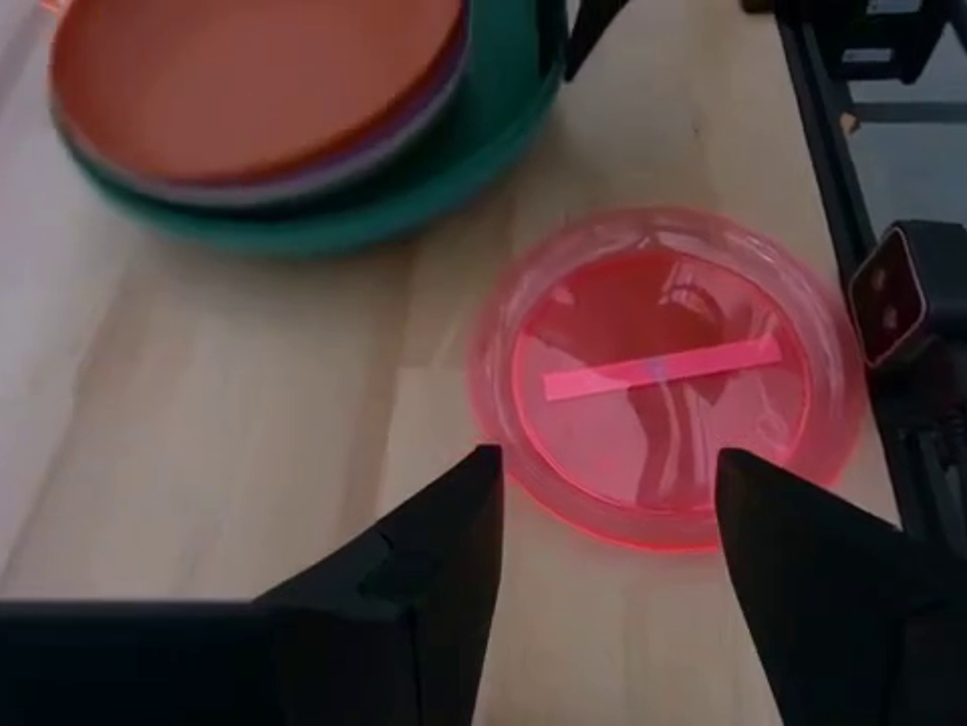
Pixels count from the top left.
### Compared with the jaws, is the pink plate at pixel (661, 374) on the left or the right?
right

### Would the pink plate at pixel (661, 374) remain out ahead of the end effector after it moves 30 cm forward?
no

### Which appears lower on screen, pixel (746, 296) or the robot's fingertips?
the robot's fingertips

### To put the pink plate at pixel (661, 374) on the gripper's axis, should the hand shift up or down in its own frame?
down

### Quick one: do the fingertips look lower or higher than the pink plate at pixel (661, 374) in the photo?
lower

